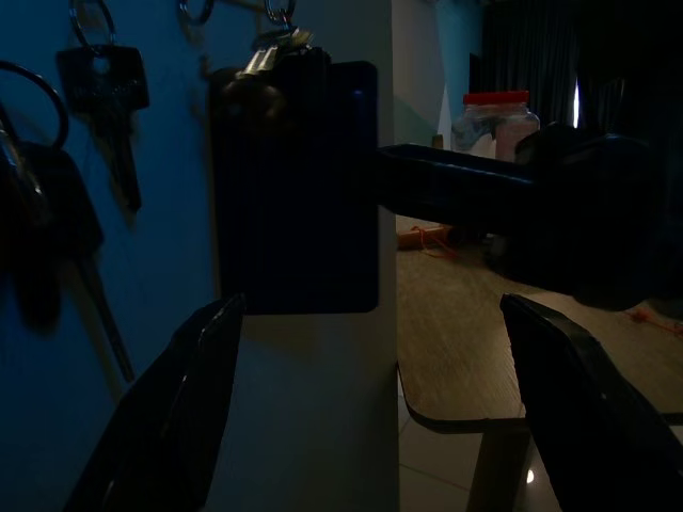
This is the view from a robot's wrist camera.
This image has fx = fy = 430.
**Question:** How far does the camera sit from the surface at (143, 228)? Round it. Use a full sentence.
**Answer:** The camera is separated from the surface at (143, 228) by 16 cm.

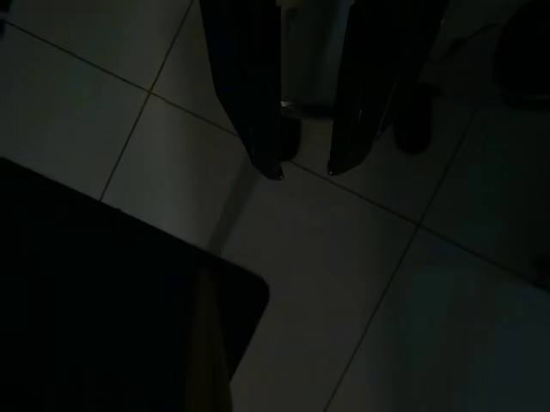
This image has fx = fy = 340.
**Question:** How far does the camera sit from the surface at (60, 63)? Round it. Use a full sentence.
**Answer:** The camera is separated from the surface at (60, 63) by 65 cm.

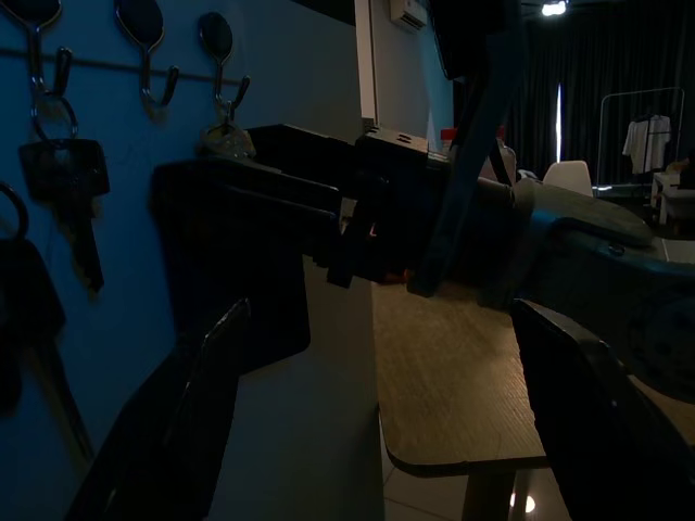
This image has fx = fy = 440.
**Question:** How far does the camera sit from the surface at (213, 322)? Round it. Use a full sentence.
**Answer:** The camera is separated from the surface at (213, 322) by 9 cm.

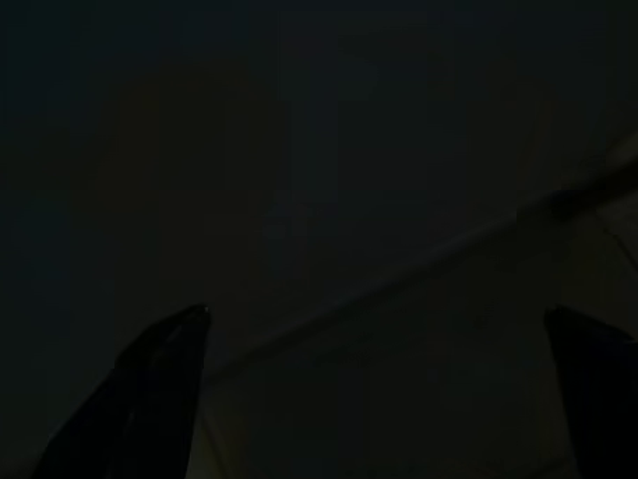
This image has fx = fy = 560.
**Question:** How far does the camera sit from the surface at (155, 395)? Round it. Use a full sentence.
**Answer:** The camera is separated from the surface at (155, 395) by 8 cm.

